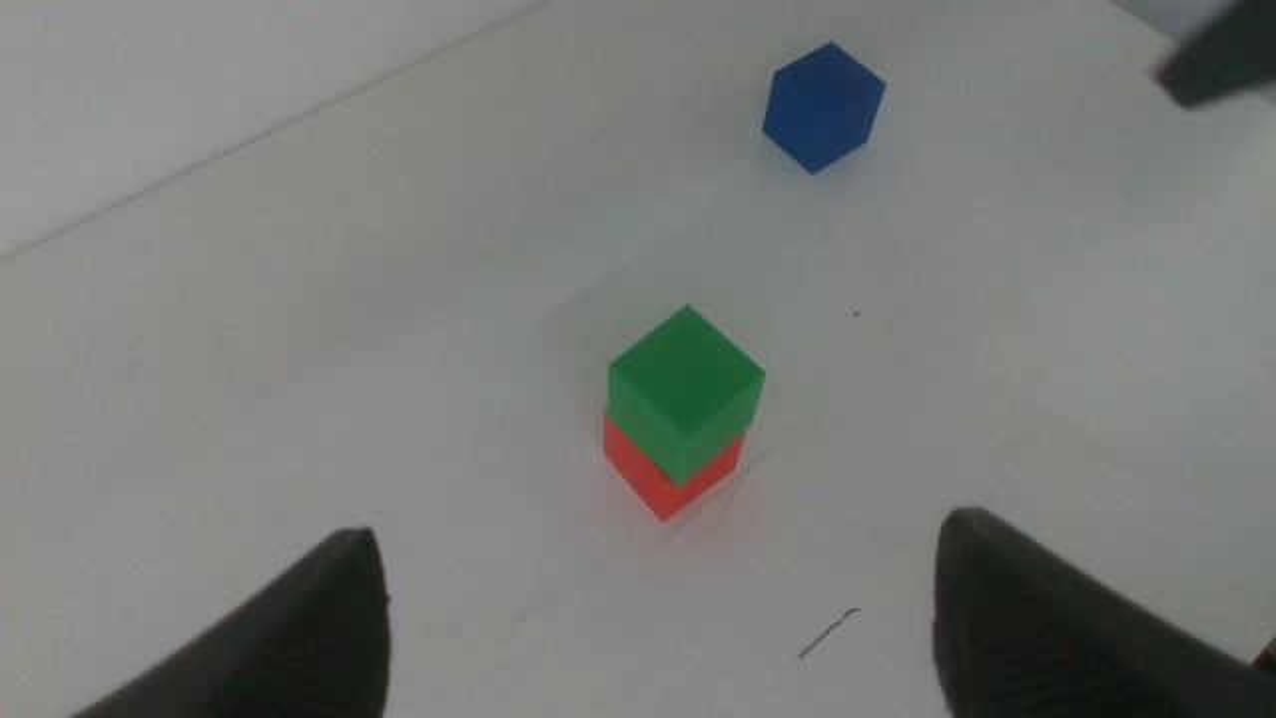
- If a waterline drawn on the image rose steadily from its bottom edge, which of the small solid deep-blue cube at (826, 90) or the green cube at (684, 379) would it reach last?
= the small solid deep-blue cube
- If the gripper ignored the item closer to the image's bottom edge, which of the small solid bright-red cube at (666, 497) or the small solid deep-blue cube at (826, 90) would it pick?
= the small solid deep-blue cube
